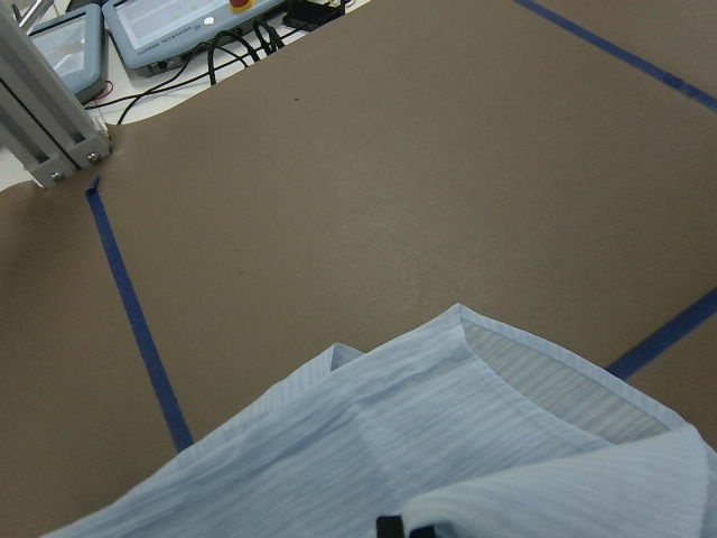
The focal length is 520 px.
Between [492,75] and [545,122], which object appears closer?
[545,122]

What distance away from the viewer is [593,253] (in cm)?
30.0

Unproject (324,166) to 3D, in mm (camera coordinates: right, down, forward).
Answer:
(-27, -76, 388)

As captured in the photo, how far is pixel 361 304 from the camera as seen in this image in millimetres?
313

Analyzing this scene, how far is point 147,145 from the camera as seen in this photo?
1.459 feet

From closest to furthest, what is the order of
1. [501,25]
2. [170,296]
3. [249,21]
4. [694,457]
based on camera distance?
[694,457] → [170,296] → [501,25] → [249,21]

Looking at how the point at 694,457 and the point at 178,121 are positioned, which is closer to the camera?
the point at 694,457

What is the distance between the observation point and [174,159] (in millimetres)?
427

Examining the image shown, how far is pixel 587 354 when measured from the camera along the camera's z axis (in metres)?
0.27

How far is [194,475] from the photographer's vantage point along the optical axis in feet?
0.89

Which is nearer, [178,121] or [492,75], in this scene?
[492,75]

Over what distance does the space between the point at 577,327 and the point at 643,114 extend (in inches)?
6.85

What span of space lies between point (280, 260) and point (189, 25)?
0.52 meters

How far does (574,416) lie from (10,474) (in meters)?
0.31

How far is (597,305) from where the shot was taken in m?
0.28

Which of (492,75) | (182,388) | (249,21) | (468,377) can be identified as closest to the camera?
(468,377)

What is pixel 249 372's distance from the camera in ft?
0.99

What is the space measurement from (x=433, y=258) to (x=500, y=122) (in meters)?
0.13

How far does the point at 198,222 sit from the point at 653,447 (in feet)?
1.02

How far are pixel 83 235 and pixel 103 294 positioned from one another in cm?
6.6

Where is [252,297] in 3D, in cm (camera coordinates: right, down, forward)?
(-6.9, 1.9, 33.3)

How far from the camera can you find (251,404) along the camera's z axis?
0.947 feet

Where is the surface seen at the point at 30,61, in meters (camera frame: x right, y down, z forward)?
(-0.234, -0.147, 0.366)
